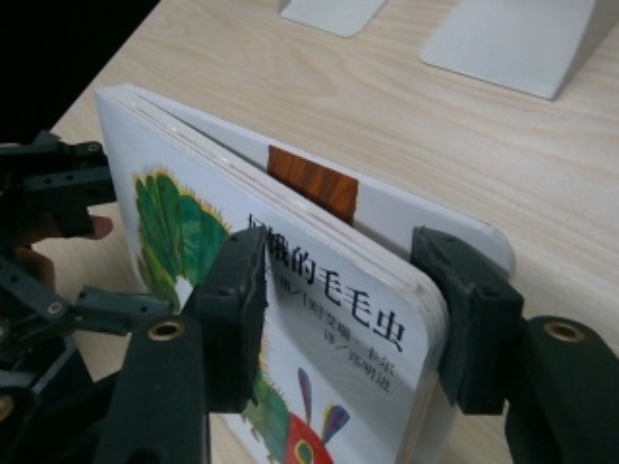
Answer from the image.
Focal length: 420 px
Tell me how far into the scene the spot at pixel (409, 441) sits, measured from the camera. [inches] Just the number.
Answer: 3.5
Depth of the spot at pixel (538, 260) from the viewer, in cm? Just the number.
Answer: 17.5
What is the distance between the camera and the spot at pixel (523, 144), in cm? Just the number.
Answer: 19.8
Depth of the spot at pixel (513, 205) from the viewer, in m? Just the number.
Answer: 0.189
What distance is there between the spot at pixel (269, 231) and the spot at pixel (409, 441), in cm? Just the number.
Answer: 5.8
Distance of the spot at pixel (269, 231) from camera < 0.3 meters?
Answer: Yep
